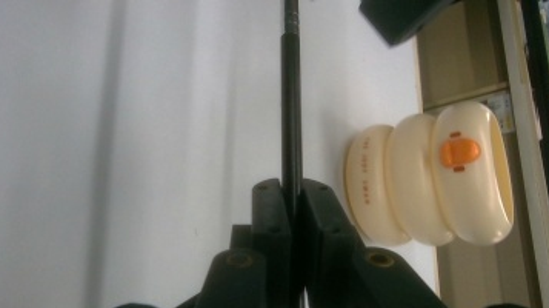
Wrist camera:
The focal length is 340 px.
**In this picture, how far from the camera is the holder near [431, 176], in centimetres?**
Roughly 21.5 cm from the viewpoint.

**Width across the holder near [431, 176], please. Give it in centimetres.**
My estimate is 12.8 cm.

